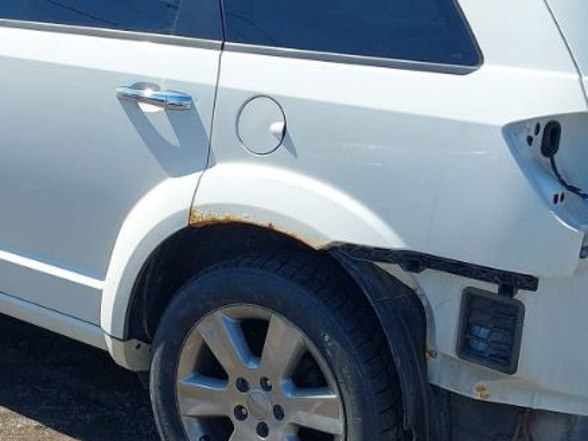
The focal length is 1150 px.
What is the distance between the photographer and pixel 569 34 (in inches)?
117

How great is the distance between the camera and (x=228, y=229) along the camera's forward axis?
139 inches

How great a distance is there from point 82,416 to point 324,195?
1553 mm

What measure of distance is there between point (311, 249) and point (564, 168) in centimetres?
76

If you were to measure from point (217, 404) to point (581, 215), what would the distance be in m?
1.26

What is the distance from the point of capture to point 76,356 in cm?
469

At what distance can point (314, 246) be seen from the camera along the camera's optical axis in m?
3.18

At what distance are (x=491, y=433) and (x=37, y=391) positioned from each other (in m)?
1.90

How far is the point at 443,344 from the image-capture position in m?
3.10

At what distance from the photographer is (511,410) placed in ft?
10.3

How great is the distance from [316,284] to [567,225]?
0.74 metres

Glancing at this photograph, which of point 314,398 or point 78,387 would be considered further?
point 78,387

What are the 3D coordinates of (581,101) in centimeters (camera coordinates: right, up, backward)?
(71, 30, -290)

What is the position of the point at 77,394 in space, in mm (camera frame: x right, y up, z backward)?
(-825, -663, -4358)

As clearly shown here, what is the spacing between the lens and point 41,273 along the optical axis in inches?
152

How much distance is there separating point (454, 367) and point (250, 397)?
0.65m

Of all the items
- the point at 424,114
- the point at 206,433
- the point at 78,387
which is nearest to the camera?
the point at 424,114

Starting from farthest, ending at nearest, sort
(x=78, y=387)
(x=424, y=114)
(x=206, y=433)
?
(x=78, y=387) → (x=206, y=433) → (x=424, y=114)

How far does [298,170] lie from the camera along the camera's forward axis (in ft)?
10.6

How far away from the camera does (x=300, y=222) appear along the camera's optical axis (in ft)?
10.5

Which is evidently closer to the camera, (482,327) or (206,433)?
(482,327)

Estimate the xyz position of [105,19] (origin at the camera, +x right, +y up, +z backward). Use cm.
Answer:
(-61, 65, -369)

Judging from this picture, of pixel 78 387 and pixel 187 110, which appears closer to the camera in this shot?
pixel 187 110
